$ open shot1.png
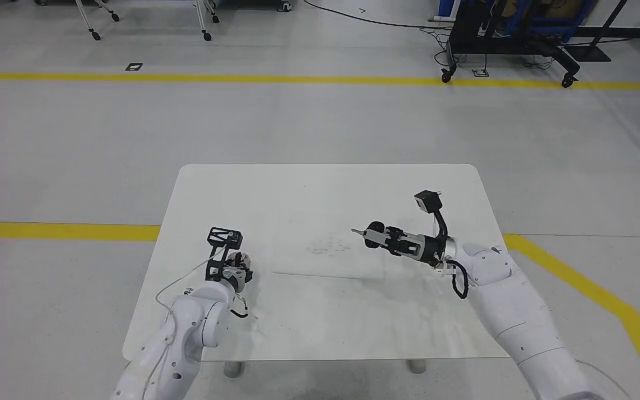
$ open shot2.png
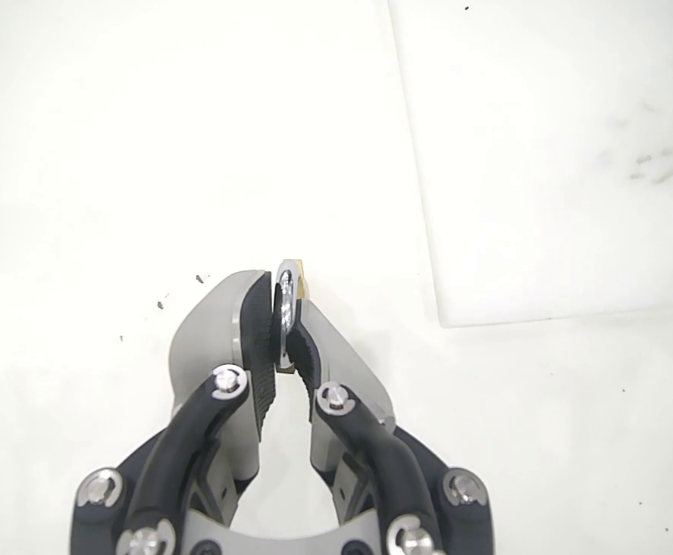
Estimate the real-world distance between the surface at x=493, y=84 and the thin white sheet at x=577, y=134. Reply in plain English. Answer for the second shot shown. Around 48 mm, point to point.
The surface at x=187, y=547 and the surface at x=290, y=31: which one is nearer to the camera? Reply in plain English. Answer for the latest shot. The closer one is the surface at x=187, y=547.
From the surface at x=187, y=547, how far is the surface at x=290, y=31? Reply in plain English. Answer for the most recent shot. About 222 mm, straight-line.
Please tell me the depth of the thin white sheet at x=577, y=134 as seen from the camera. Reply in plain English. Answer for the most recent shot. The camera is 194 mm from the thin white sheet at x=577, y=134.
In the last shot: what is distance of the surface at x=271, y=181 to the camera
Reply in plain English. Depth: 180 mm.
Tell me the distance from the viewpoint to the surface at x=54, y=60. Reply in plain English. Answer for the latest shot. Estimated at 182 mm.
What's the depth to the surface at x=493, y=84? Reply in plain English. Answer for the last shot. That's 195 mm.
